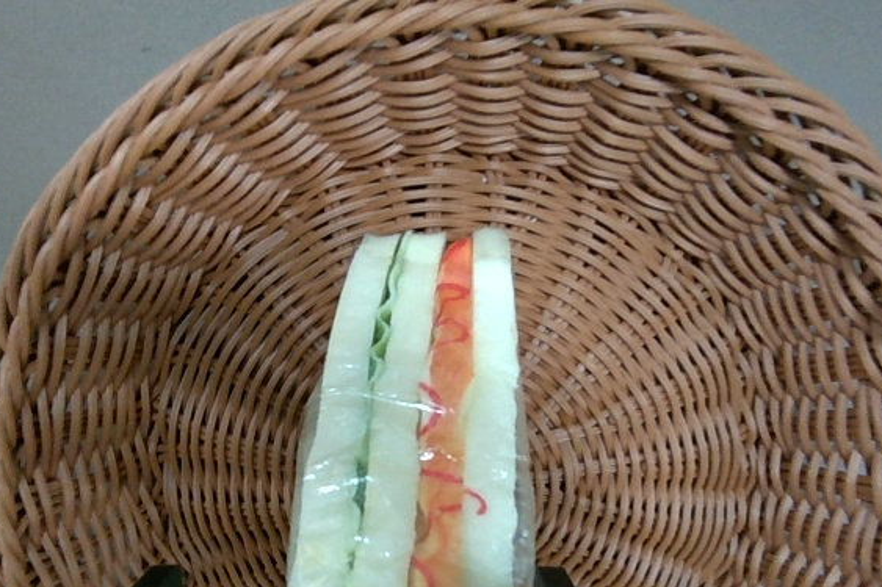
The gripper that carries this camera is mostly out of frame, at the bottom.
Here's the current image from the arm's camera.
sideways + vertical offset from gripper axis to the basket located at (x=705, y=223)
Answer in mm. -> 104 millimeters to the right and 97 millimeters up
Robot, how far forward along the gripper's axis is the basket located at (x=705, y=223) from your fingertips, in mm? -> ~39 millimeters
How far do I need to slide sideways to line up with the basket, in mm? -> 104 millimeters to the right
